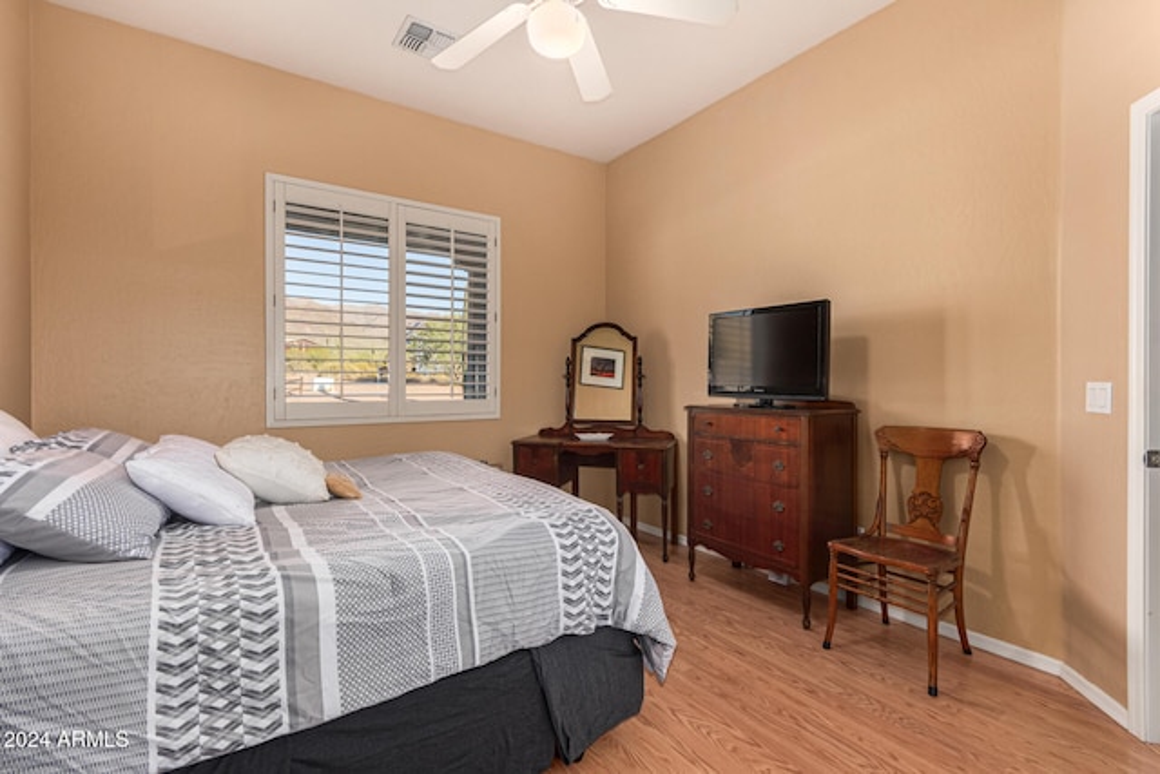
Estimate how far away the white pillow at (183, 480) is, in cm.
171.2
